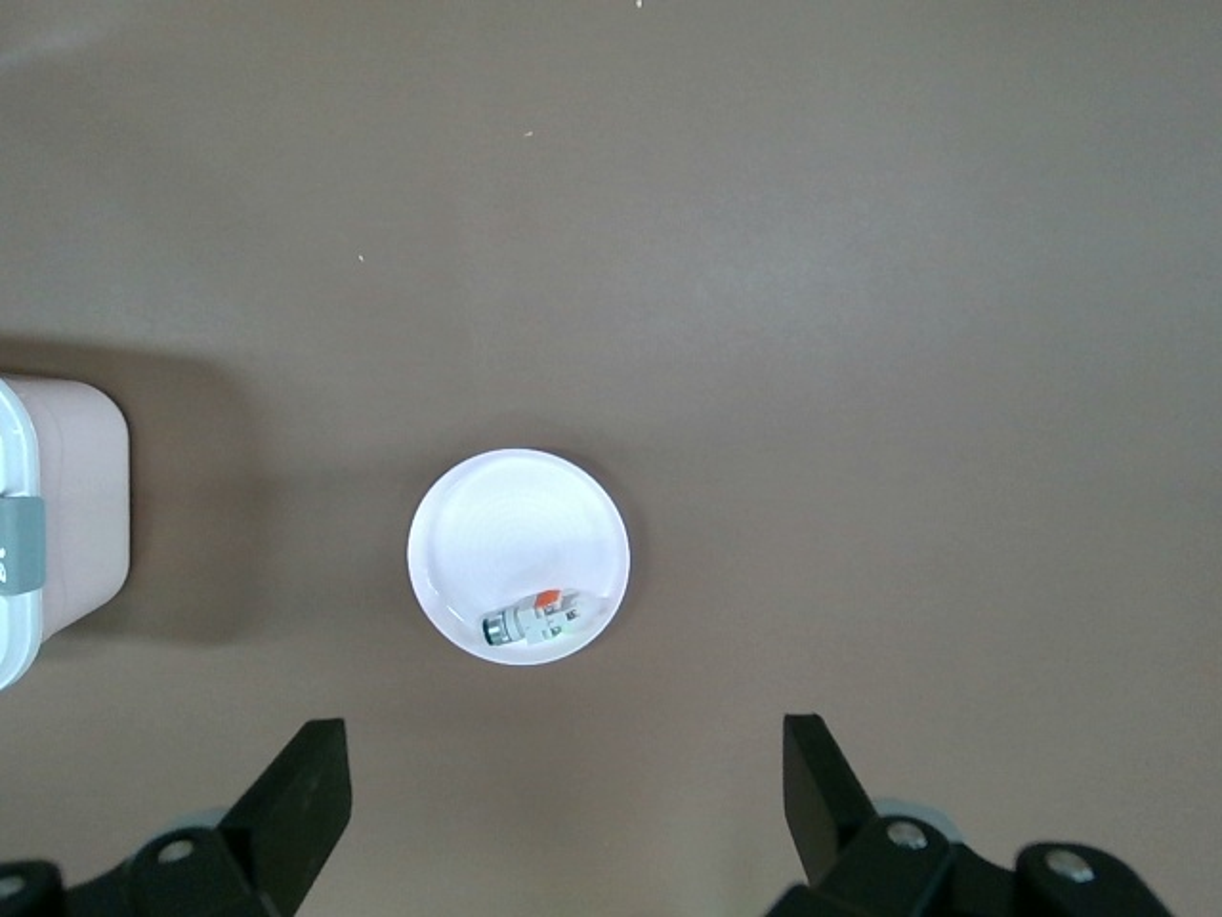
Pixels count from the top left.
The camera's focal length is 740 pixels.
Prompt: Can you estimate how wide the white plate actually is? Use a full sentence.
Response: The real width of the white plate is roughly 18.2 cm.

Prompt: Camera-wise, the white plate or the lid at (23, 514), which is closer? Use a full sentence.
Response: Weighing the white plate against the lid at (23, 514) for camera distance, the nearer is the lid.

